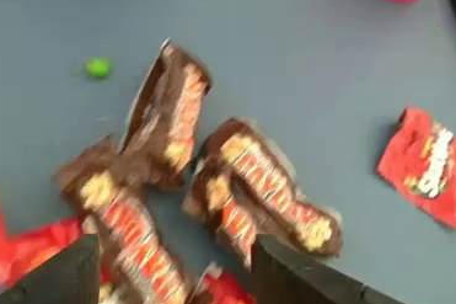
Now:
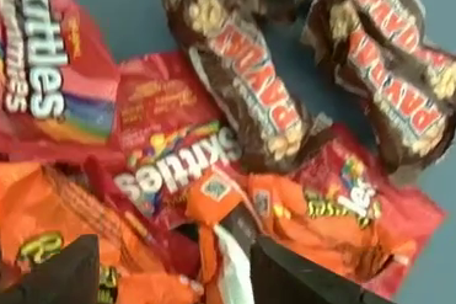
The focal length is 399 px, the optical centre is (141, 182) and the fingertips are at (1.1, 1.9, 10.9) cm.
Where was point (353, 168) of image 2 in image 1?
out of view
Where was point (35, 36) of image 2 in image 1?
out of view
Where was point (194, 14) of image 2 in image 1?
[86, 193]
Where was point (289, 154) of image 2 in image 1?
out of view
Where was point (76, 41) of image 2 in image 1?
out of view
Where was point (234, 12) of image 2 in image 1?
[123, 188]
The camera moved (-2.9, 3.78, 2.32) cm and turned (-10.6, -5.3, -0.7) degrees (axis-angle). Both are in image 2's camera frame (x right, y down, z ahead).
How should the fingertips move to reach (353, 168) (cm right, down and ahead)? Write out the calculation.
Match in image 1: out of view, so can't triangulate
Estimated depth ≈ 17.9 cm
Right of the camera = (x − centre x) × depth / focal length = (353 − 141) × 17.9 / 399 = 9.5 cm
Down from the camera = (y − centre y) × depth / focal length = (168 − 182) × 17.9 / 399 = -0.6 cm
Offset = (right, down, depth) − fingertips = (9.5, -0.6, 17.9) − (1.1, 1.9, 10.9) = (8.4, -2.5, 7.0) cm
Would closing now pinch that exact spot? no
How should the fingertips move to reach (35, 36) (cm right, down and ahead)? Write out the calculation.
Match in image 1: out of view, so can't triangulate
Estimated depth ≈ 13.5 cm
Right of the camera = (x − centre x) × depth / focal length = (35 − 141) × 13.5 / 399 = -3.6 cm
Down from the camera = (y − centre y) × depth / focal length = (36 − 182) × 13.5 / 399 = -4.9 cm
Offset = (right, down, depth) − fingertips = (-3.6, -4.9, 13.5) − (1.1, 1.9, 10.9) = (-4.7, -6.8, 2.6) cm
Would closing now pinch that exact spot? no
